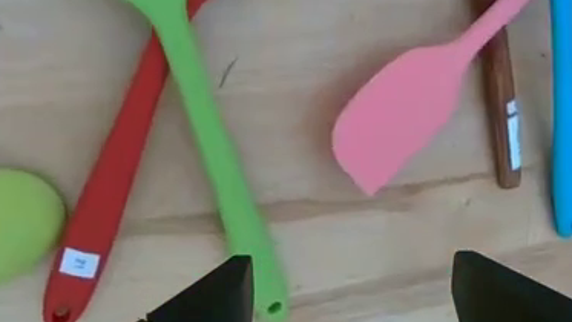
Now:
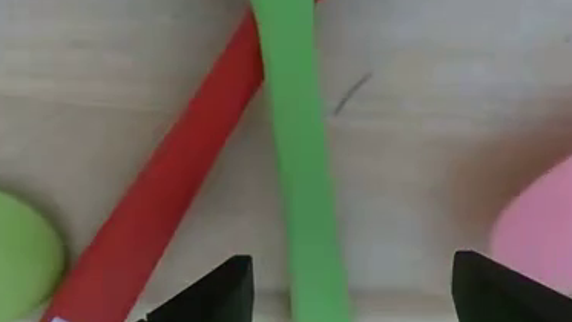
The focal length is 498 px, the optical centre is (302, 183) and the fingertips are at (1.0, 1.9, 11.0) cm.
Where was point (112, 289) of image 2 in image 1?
[100, 226]
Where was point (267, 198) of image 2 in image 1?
[189, 149]
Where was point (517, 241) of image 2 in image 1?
[348, 150]
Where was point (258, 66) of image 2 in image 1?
[165, 64]
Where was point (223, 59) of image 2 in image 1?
[142, 62]
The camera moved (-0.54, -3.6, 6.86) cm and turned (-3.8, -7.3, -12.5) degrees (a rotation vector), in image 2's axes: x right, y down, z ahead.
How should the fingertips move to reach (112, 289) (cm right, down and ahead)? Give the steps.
Match in image 1: (100, 226)
Lens distortion: small
Corrected for the turn = (100, 226) rotated by (3.8, 7.3, 12.5) degrees = (170, 156)
Parallax in y = 156 - 289 = -133 px
Pixels from centre = 156 - 183 = -27 px
Depth = (focal length * move down - pixels from centre * move ahead) / parallax = (498 * (-3.6) - (-27) * 6.86) / (-133) = (-1792.8 - (-185.22)) / (-133) = -1607.58 / (-133) = 12.1 cm
Right of the camera = (x - centre x) * depth / focal length = (112 - 302) * 12.1 / 498 = -4.6 cm
Down from the camera = (y - centre y) * depth / focal length = (289 - 183) * 12.1 / 498 = 2.6 cm
From the fingertips = (right, down, depth) - fingertips = (-4.6, 2.6, 12.1) - (1.0, 1.9, 11.0) = (-5.6, 0.7, 1.1) cm
Would closing now pinch that exact spot? no
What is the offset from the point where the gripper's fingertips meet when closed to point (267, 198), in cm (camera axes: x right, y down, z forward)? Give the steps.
Match in image 1: (189, 149)
Lens distortion: small
Corrected for the turn = (189, 149) rotated by (3.8, 7.3, 12.5) degrees = (266, 100)
Parallax in y = 100 - 198 = -98 px
Pixels from centre = 100 - 183 = -83 px
Depth = (focal length * move down - pixels from centre * move ahead) / parallax = (498 * (-3.6) - (-83) * 6.86) / (-98) = (-1792.8 - (-569.38)) / (-98) = -1223.42 / (-98) = 12.5 cm
Right of the camera = (x - centre x) * depth / focal length = (267 - 302) * 12.5 / 498 = -0.9 cm
Down from the camera = (y - centre y) * depth / focal length = (198 - 183) * 12.5 / 498 = 0.4 cm
From the fingertips = (right, down, depth) - fingertips = (-0.9, 0.4, 12.5) - (1.0, 1.9, 11.0) = (-1.9, -1.5, 1.5) cm
Would closing now pinch that exact spot? no
